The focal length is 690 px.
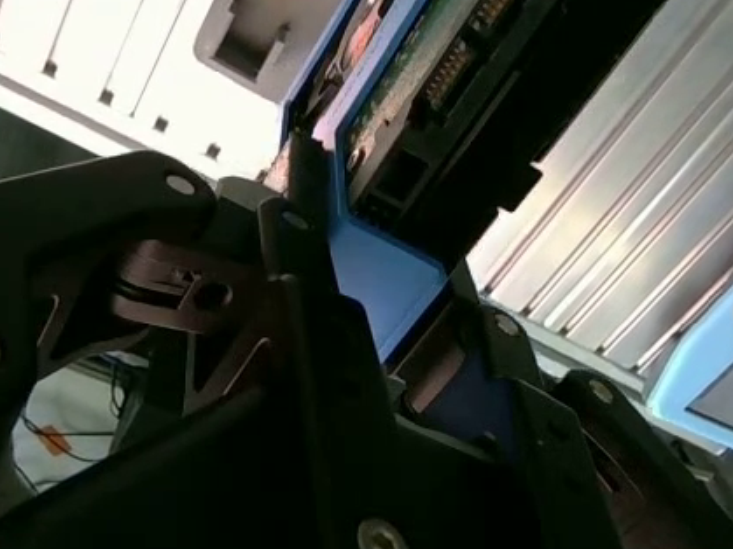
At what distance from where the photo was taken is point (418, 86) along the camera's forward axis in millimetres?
127

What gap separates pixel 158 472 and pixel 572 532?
0.048m

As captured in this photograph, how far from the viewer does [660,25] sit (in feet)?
1.496

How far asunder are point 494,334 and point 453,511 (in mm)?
47

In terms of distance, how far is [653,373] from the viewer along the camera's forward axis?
0.576m

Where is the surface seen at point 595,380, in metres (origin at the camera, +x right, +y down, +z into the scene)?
(0.041, 0.019, 0.129)

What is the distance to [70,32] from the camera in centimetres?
42.9

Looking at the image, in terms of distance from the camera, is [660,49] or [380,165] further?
[660,49]

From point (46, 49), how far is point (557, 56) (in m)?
0.410

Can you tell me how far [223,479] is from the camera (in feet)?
0.234

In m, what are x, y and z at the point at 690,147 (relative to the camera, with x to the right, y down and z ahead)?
(0.228, -0.090, 0.503)

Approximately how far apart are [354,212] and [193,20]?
13.81 inches

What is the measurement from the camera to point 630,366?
0.605 meters

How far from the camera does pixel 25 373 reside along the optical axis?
6.8 centimetres

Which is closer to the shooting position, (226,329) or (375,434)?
(375,434)

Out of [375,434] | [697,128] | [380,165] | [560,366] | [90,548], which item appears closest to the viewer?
[90,548]

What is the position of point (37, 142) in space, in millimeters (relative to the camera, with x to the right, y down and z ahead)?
(-643, -258, 1302)

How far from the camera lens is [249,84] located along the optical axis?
1.361 feet

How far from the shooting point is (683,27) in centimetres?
45.8

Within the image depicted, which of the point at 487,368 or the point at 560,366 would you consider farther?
the point at 560,366

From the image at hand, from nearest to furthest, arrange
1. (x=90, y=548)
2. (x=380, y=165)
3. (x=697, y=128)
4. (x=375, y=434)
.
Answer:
(x=90, y=548), (x=375, y=434), (x=380, y=165), (x=697, y=128)

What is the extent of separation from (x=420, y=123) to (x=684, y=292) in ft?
1.663

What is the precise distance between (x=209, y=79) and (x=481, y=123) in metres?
0.364
